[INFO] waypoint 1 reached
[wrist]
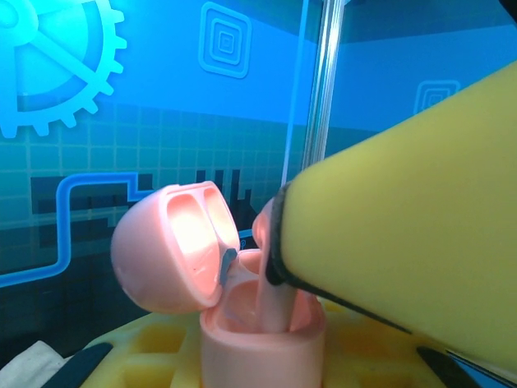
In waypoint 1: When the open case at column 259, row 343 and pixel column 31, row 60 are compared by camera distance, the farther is pixel column 31, row 60.
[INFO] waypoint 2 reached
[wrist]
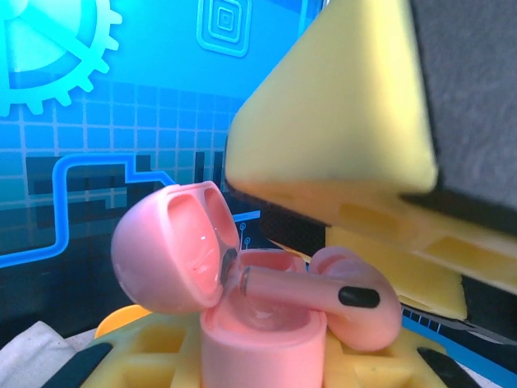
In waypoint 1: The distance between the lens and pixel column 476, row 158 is 30 millimetres.
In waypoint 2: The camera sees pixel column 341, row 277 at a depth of 60 millimetres.
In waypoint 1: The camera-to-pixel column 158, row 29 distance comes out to 505 millimetres.
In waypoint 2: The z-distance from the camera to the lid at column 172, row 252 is 54 millimetres.
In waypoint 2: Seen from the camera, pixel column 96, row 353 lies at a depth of 62 millimetres.
